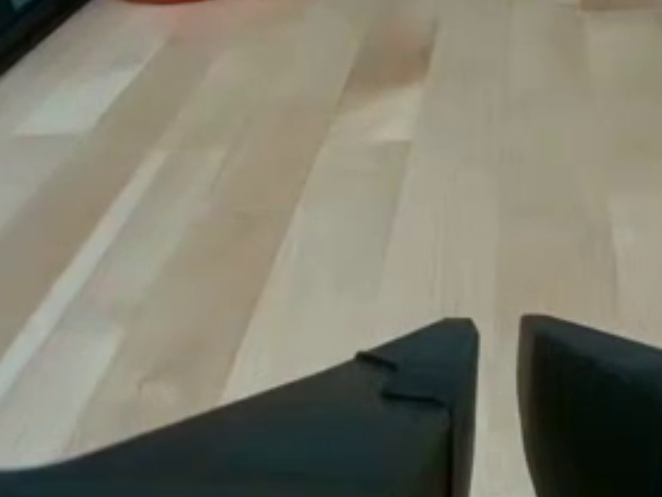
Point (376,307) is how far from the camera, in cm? 30.6 cm
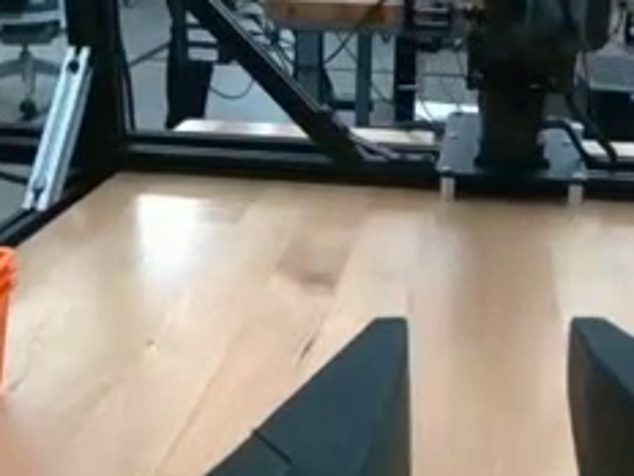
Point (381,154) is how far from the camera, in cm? 78.7 cm
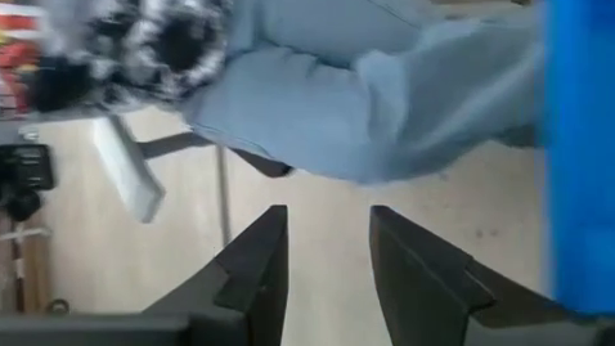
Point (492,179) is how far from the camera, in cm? 91.9 cm
